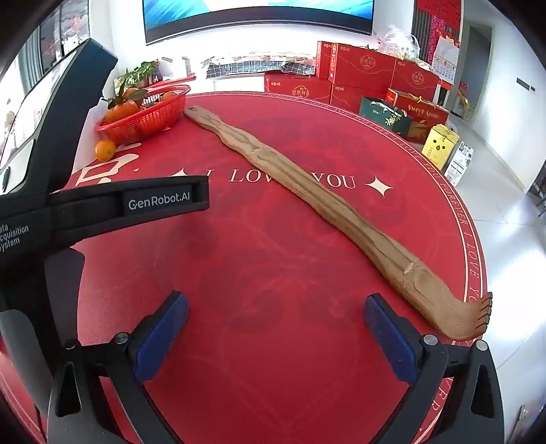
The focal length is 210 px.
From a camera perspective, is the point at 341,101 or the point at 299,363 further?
the point at 341,101

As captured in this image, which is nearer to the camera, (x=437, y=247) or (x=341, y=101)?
(x=437, y=247)

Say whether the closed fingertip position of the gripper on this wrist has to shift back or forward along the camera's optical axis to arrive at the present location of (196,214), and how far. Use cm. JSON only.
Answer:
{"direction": "forward", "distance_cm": 2.6}

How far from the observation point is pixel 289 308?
0.112 m

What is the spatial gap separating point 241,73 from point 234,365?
1.615m

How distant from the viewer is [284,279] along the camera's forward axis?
12.3cm

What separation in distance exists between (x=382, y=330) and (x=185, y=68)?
195.7cm

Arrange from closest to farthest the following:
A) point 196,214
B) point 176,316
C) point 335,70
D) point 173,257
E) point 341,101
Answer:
point 176,316
point 173,257
point 196,214
point 335,70
point 341,101

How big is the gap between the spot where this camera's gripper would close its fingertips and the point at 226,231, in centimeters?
5.4

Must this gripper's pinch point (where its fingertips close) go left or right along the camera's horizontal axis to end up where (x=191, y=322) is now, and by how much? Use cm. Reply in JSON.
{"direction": "left", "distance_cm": 4.8}

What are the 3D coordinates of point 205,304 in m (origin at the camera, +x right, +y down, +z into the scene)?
(-0.040, 0.041, 0.113)

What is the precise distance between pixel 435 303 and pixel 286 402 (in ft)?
0.352

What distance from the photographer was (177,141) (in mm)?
234

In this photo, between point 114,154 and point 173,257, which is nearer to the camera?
point 173,257

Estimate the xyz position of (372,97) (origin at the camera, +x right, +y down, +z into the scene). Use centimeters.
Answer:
(64.0, -88.8, 106.3)

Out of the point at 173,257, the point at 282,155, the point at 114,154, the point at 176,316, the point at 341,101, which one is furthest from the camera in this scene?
the point at 341,101

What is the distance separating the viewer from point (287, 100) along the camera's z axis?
1.084 feet

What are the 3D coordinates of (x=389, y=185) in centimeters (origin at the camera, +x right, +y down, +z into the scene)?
(11.2, -4.6, 18.1)

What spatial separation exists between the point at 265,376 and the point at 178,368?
0.048 meters

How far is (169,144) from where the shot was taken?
23.1cm

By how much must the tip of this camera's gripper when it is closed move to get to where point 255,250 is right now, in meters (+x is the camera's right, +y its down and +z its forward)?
(-0.014, -0.025, 0.007)

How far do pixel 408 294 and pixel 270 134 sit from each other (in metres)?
0.221

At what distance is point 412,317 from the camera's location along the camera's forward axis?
4.13 inches

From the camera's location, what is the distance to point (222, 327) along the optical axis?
105 mm

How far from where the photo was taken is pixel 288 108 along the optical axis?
11.71 inches

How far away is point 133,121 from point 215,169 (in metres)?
0.157

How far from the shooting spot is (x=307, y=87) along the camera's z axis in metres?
1.080
